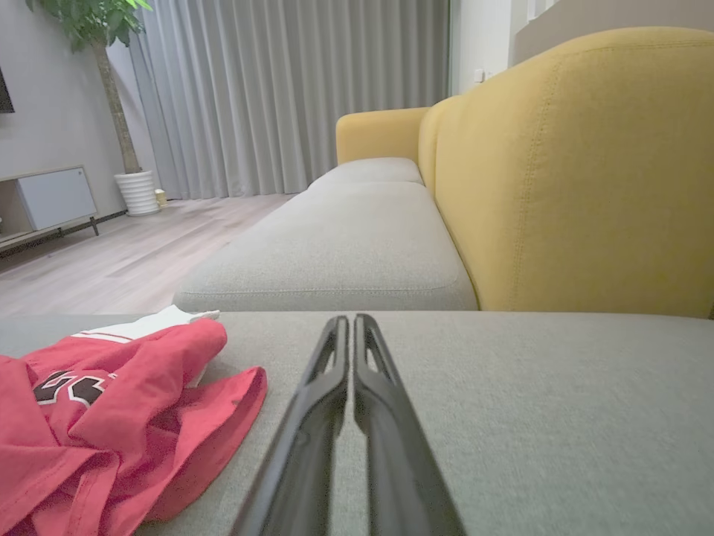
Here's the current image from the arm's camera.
For my depth test, please say which of the jersey at (78,417) and point (572,410) is the farther object.
A: point (572,410) B: the jersey at (78,417)
Answer:
A
Estimate depth: point (251,148).
A: 1.90m B: 3.77m
Answer:
B
How far does point (1,31) lie from the point of view of this shot?
A: 2.30m B: 4.66m
Answer:
A
Point (229,209) — depth?
A: 6.02m B: 3.23m
Answer:
B
Which has more distance from the camera: point (129,147) or point (416,193)?
A: point (416,193) B: point (129,147)
Answer:
B
What's the distance between point (416,193) and the jersey at (78,417)?
A: 1.22m B: 3.02m C: 1.92m D: 4.76m
Answer:
A
